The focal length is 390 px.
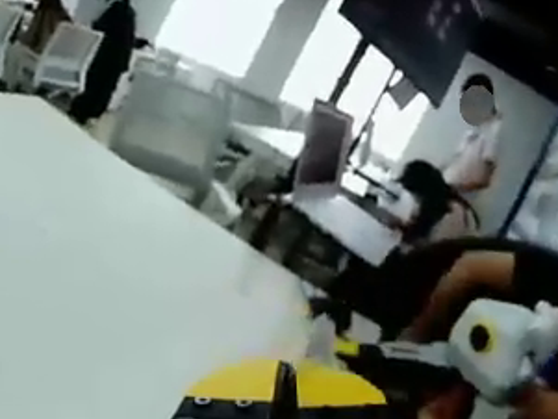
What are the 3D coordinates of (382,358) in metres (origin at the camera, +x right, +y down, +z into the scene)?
(0.086, 0.126, 0.305)

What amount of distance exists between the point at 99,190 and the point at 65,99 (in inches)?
123.42

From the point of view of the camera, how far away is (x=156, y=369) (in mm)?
413

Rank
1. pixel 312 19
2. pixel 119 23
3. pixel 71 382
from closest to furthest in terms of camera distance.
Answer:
1. pixel 71 382
2. pixel 119 23
3. pixel 312 19

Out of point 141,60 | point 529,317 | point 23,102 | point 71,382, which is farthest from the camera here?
point 141,60

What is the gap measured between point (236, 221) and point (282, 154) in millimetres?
836

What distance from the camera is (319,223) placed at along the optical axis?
85.7 centimetres

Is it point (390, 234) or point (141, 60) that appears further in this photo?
point (141, 60)

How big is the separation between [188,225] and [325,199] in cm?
40.4

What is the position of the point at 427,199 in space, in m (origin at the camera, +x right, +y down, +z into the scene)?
(0.697, -0.040, 1.760)

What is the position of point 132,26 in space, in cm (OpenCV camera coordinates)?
(-130.5, -158.0, 301.4)

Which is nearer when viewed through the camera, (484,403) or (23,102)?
(484,403)

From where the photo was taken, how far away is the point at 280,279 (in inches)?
30.21

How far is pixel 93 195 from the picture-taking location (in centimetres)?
70.5

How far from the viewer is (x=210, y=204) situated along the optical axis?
5.048ft

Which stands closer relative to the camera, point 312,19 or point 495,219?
point 495,219

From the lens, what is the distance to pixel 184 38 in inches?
199.95

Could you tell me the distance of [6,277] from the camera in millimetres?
399

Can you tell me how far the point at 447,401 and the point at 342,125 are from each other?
2.766ft

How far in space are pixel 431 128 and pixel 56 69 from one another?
12.661 feet

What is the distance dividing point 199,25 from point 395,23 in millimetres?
4960

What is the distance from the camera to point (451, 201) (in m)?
1.727

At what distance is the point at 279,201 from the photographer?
0.973m
